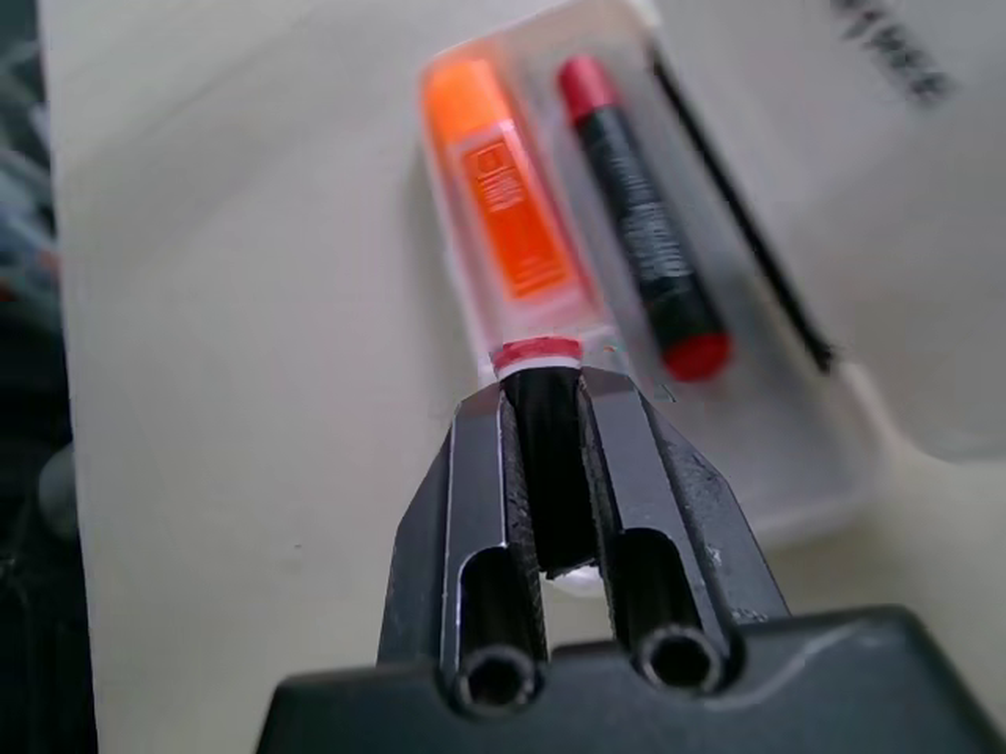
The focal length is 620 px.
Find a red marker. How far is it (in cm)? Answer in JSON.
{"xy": [693, 338], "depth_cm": 16.1}
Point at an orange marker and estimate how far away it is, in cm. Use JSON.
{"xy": [473, 118], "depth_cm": 20.8}
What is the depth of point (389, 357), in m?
0.197
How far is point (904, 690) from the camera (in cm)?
4.3
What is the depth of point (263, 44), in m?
0.276
